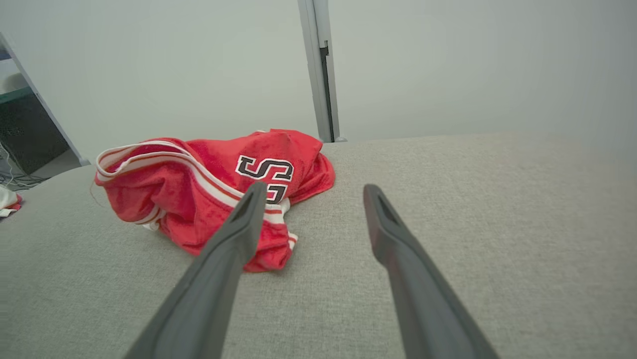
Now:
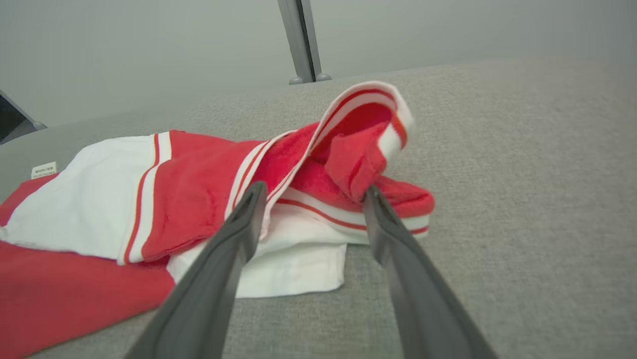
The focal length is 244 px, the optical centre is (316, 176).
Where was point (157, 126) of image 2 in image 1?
hidden
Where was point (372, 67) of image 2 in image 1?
[382, 134]
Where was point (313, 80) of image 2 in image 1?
[332, 141]
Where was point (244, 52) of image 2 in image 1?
[278, 116]
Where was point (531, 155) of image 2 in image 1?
[500, 195]
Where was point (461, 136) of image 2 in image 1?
[451, 182]
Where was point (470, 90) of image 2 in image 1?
[458, 153]
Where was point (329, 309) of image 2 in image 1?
[364, 280]
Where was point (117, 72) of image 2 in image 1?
[168, 123]
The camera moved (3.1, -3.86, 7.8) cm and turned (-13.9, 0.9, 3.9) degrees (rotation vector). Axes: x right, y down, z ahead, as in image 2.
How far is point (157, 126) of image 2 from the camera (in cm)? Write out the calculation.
In image 1: hidden, so can't triangulate
Estimated depth ≈ 31.0 cm
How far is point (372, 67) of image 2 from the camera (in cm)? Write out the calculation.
In image 1: (382, 134)
Lens distortion: small
With the camera's turn undone = (382, 134) rotated by (13.9, -0.9, -3.9) degrees = (378, 65)
Shift in x = 378 − 372 = 6 px, too small to triangulate
Estimated depth ≈ 58.2 cm
